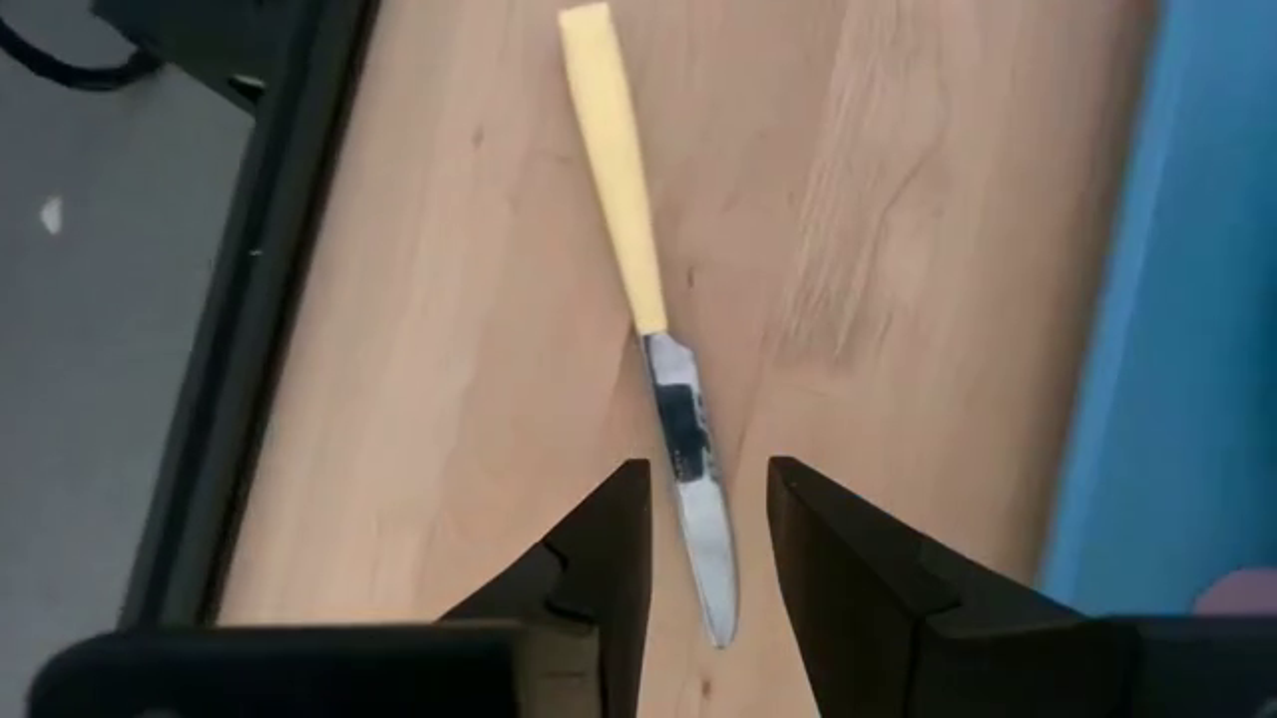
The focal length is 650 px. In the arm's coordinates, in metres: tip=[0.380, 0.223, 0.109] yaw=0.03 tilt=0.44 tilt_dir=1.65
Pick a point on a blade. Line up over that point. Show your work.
Blade: pixel (695, 463)
Going straight down, the gripper lands at: (683, 453)
Error right in the picture: about 0.004 m
Error up in the picture: about -0.004 m
Picture right, in the arm's axes = (cos(yaw), sin(yaw)) = (cos(0.03), sin(0.03)) = (1.000, 0.030)
Picture up, in the arm's axes = (-sin(yaw), cos(yaw)) = (-0.030, 1.000)
Move = error right * picture right + error up * picture up = 0.004 * (1.000, 0.030) + (-0.004) * (-0.030, 1.000) = (0.004, -0.004) m
New position = tip + move = (0.380, 0.223) + (0.004, -0.004) = (0.384, 0.219) m
Distance to move = sqrt(0.004^2 + (-0.004)^2) = 0.006 m
Lined up to begin with (within 0.02 m)? 0.006 < 0.02, so yes
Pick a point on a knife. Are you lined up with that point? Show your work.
Knife: pixel (669, 379)
Going straight down, the gripper lands at: (683, 453)
Error right in the picture: about -0.004 m
Error up in the picture: about 0.024 m
Picture right, in the arm's axes = (cos(yaw), sin(yaw)) = (cos(0.03), sin(0.03)) = (1.000, 0.030)
Picture up, in the arm's axes = (-sin(yaw), cos(yaw)) = (-0.030, 1.000)
Move = error right * picture right + error up * picture up = -0.004 * (1.000, 0.030) + 0.024 * (-0.030, 1.000) = (-0.005, 0.024) m
New position = tip + move = (0.380, 0.223) + (-0.005, 0.024) = (0.375, 0.247) m
Distance to move = sqrt((-0.005)^2 + 0.024^2) = 0.025 m
Lined up (within 0.02 m)? 0.025 >= 0.02, so no
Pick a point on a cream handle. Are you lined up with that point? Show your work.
Cream handle: pixel (611, 162)
Going straight down, the gripper lands at: (683, 453)
Error right in the picture: about -0.023 m
Error up in the picture: about 0.096 m
Picture right, in the arm's axes = (cos(yaw), sin(yaw)) = (cos(0.03), sin(0.03)) = (1.000, 0.030)
Picture up, in the arm's axes = (-sin(yaw), cos(yaw)) = (-0.030, 1.000)
Move = error right * picture right + error up * picture up = -0.023 * (1.000, 0.030) + 0.096 * (-0.030, 1.000) = (-0.026, 0.095) m
New position = tip + move = (0.380, 0.223) + (-0.026, 0.095) = (0.354, 0.318) m
Distance to move = sqrt((-0.026)^2 + 0.095^2) = 0.098 m
Lined up (within 0.02 m)? 0.098 >= 0.02, so no
